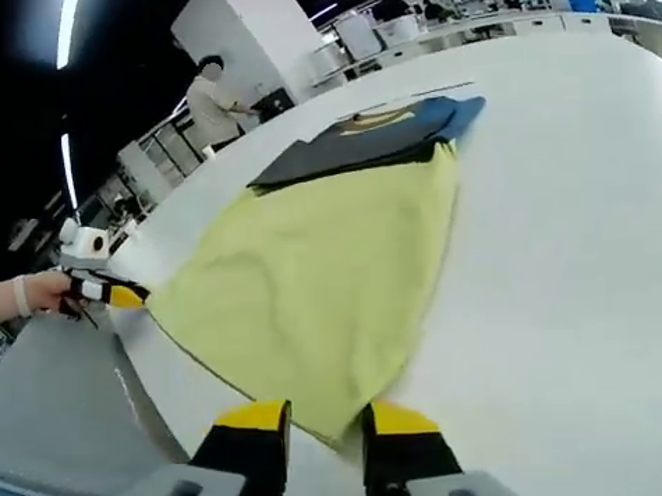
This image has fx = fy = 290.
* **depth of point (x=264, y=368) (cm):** 16.0
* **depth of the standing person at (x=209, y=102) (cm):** 212.3
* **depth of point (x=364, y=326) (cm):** 14.8
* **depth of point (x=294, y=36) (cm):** 251.0
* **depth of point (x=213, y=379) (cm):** 17.5
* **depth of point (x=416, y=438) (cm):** 7.5
